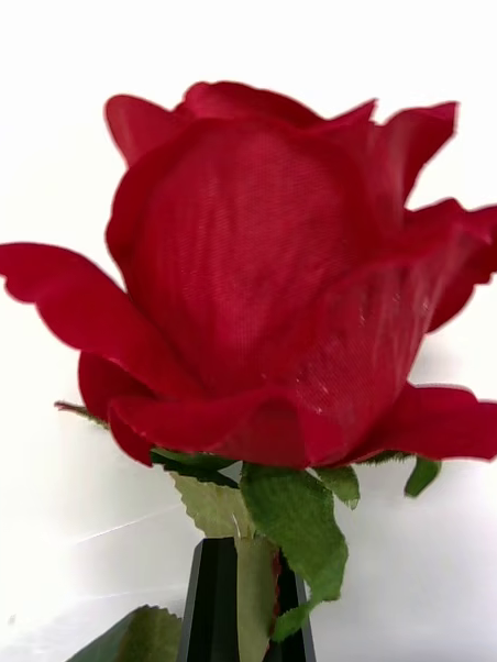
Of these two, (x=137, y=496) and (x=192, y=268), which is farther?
(x=137, y=496)

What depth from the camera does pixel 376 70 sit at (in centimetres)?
13.7

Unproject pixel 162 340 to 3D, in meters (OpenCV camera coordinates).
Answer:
(-0.014, 0.001, 0.068)

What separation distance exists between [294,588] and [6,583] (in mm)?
79

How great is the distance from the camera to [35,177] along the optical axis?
126 millimetres

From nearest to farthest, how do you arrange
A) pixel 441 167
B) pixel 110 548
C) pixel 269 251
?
pixel 269 251 → pixel 110 548 → pixel 441 167

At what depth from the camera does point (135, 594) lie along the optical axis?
11.3cm

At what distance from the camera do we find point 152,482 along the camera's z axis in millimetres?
117

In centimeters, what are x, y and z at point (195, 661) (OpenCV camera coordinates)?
(-0.9, 5.7, 7.3)

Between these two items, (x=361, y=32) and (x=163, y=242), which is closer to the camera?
(x=163, y=242)

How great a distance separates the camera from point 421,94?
13.7 centimetres

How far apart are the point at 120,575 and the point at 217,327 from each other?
86mm

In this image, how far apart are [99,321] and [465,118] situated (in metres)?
0.135

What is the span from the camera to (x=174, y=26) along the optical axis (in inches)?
5.31

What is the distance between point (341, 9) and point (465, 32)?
1.64 inches

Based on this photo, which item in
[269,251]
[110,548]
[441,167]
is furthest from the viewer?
[441,167]

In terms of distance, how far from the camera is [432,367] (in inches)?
4.95

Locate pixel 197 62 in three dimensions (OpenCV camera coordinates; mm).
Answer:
(-16, -84, 134)

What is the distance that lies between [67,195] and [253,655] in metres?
0.121

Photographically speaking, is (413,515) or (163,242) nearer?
(163,242)

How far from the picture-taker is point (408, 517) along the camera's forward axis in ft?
0.393

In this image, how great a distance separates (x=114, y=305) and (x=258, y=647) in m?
0.063

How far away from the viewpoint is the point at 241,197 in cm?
6.2
